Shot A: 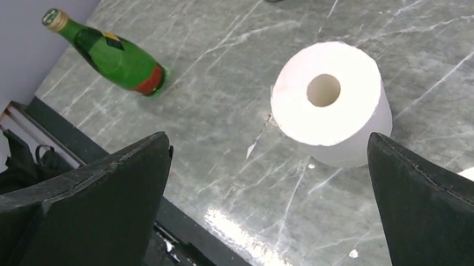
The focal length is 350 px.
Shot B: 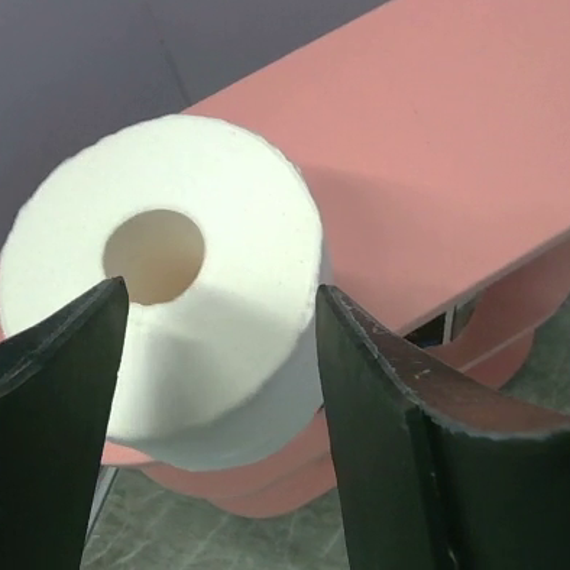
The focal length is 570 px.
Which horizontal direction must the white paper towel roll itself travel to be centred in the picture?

right

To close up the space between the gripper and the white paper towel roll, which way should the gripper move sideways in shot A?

right

